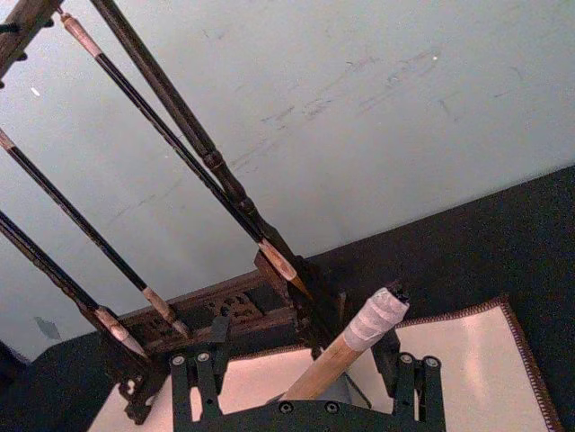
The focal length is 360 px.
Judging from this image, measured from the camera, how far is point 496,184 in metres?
0.370

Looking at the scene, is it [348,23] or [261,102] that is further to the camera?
[261,102]

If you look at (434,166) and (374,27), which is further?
(434,166)

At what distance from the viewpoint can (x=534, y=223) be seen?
12.11 inches

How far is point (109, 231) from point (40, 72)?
0.237 metres

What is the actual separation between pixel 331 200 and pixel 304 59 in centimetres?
16.1

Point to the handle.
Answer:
(354, 346)

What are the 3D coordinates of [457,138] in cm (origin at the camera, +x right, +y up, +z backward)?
(17.3, 7.8, -35.3)

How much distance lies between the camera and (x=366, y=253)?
41.5 centimetres

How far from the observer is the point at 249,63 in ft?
1.173

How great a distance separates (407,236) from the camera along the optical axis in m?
0.394

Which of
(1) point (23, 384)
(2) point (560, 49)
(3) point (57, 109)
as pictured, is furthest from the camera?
(1) point (23, 384)

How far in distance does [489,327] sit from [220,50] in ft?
1.125

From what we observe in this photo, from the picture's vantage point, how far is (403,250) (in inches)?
15.00

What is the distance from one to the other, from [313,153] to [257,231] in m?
0.176

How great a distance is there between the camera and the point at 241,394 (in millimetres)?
347

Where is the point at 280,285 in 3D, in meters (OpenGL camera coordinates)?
(-0.004, -0.055, -0.280)

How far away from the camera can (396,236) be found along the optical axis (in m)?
0.406
